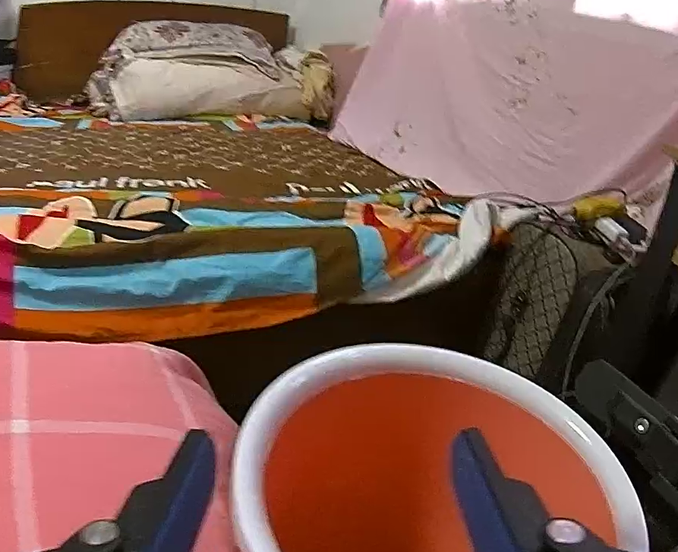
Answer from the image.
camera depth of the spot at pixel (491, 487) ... 0.084m.
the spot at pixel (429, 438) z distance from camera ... 0.382m.
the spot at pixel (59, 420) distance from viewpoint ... 0.203m.
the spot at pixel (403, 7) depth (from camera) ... 1.507m.
